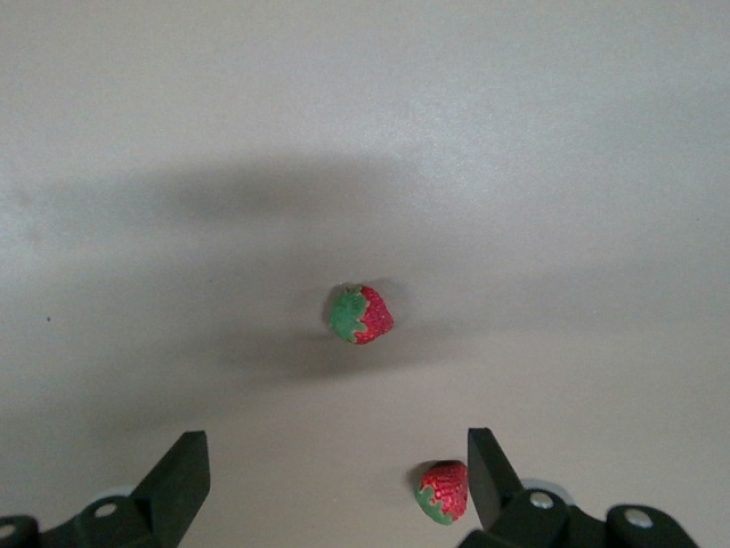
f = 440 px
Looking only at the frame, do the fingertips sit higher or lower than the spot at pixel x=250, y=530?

Higher

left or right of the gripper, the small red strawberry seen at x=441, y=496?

Right

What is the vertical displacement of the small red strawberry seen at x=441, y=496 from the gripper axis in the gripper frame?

81 mm down

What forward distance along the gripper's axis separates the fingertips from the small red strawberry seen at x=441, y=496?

Approximately 87 mm

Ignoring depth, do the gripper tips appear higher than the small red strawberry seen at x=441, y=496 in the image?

Yes

